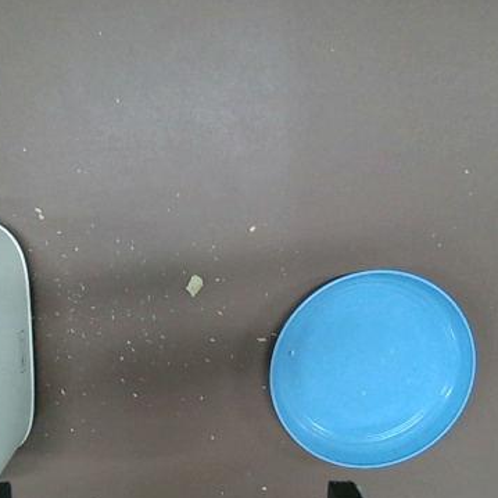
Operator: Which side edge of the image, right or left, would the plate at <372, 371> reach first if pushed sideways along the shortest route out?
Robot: right
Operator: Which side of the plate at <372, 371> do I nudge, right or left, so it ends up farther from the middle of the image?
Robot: left
